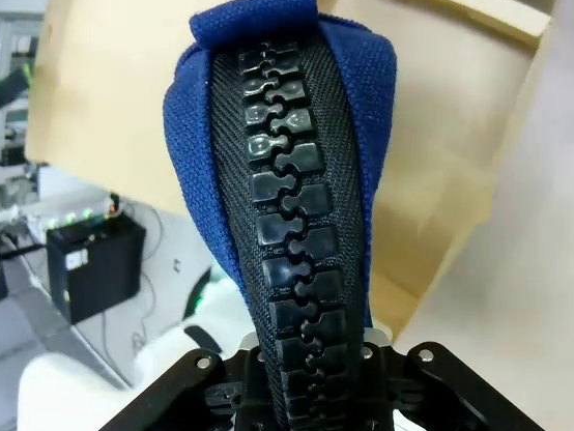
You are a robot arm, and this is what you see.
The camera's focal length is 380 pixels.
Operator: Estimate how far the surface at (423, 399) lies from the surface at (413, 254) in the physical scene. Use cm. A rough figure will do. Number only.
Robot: 24
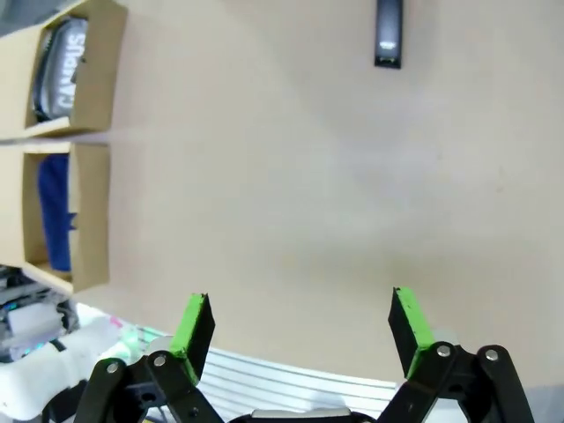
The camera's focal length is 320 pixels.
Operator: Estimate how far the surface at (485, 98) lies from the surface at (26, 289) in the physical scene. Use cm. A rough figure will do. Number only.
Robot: 260
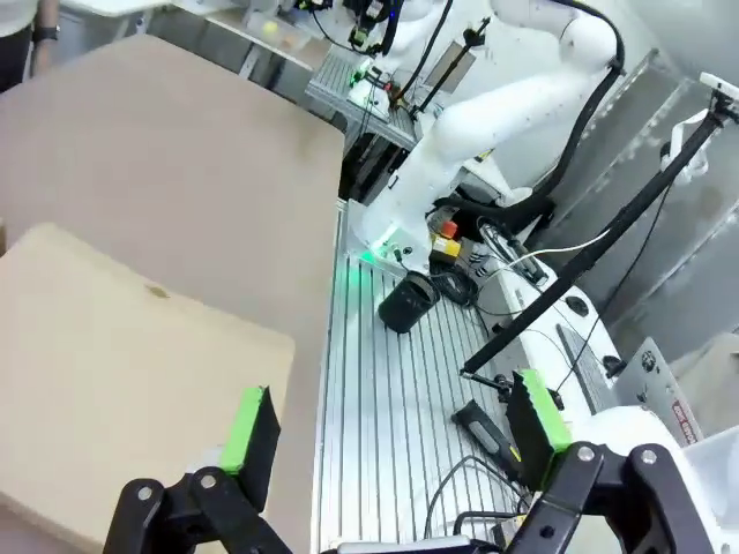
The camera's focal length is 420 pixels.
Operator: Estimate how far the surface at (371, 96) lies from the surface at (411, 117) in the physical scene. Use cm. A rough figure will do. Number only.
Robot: 41
